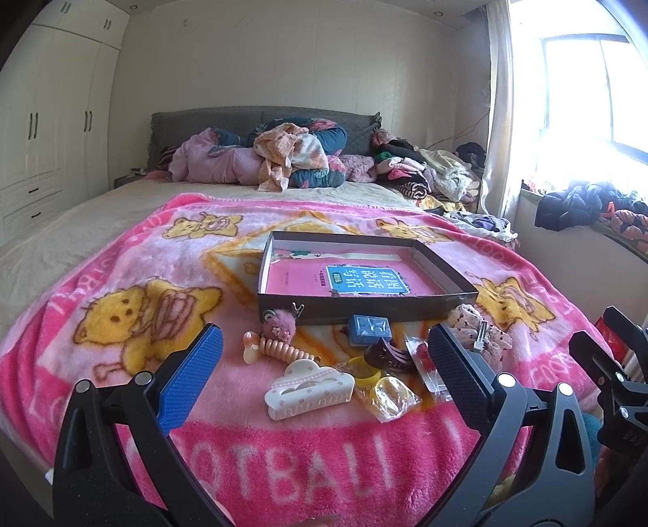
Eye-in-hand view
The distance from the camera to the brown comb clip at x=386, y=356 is 21.6 cm.
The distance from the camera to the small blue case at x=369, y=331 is 25.2 cm.
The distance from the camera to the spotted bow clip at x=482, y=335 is 22.1 cm.
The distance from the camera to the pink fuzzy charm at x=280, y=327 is 23.8 cm.
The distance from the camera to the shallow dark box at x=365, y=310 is 28.5 cm.
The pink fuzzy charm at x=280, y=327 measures 3.3 cm across.
